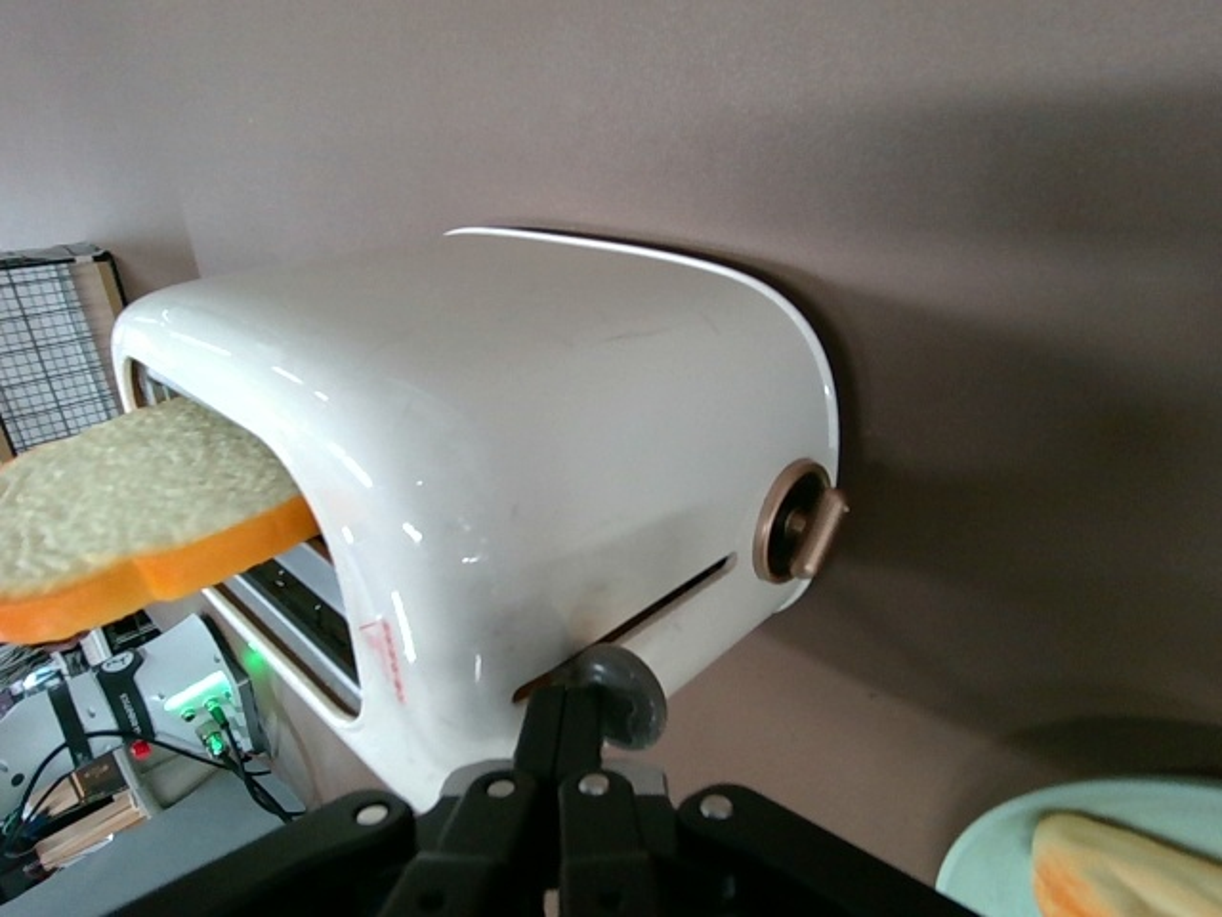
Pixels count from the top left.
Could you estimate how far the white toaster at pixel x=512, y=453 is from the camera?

16 cm, roughly.

